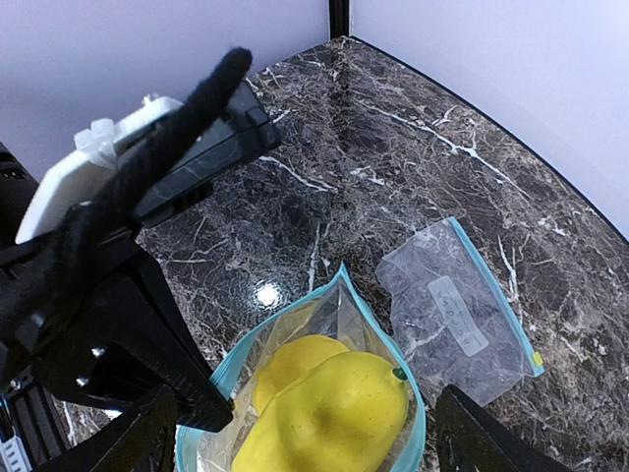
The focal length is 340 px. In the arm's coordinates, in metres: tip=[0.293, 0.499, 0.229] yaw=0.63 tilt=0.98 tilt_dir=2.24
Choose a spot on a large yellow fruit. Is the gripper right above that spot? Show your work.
Large yellow fruit: pixel (329, 413)
Where the gripper would land: (311, 410)
Gap right in the picture ≈ 0.007 m
Gap up in the picture ≈ -0.002 m
Picture right, in the arm's axes = (cos(yaw), sin(yaw)) = (cos(0.63), sin(0.63)) = (0.808, 0.589)
Picture up, in the arm's axes = (-sin(yaw), cos(yaw)) = (-0.589, 0.808)
Move = gap right × picture right + gap up × picture up = 0.007 × (0.808, 0.589) + (-0.002) × (-0.589, 0.808) = (0.007, 0.003) m
Target = tip + move = (0.293, 0.499) + (0.007, 0.003) = (0.300, 0.502) m
Distance to move = √(0.007² + 0.003²) = 0.008 m
Lined up (within 0.02 m)? 0.008 < 0.02, so yes
